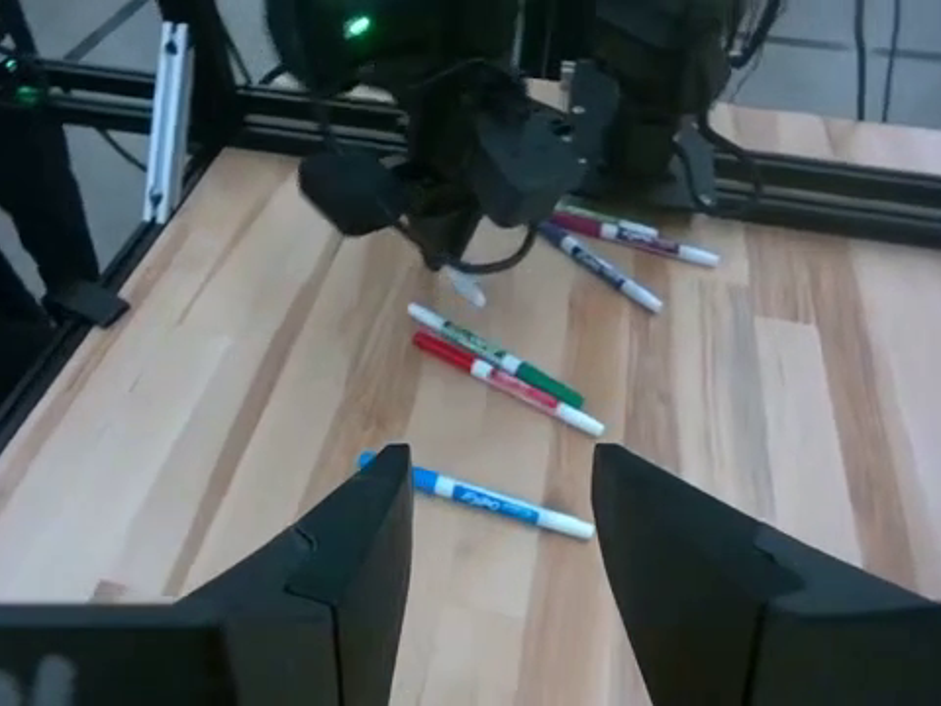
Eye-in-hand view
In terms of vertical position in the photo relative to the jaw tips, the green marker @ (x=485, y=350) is further up.
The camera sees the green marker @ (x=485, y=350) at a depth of 42.5 cm.
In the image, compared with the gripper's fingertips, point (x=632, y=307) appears higher.
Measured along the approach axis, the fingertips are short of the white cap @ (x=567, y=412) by 26.1 cm.
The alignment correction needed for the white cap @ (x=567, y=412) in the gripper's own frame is 6.8 cm to the right and 11.6 cm down.
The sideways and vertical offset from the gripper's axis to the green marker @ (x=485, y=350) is 1.9 cm to the right and 9.0 cm down.
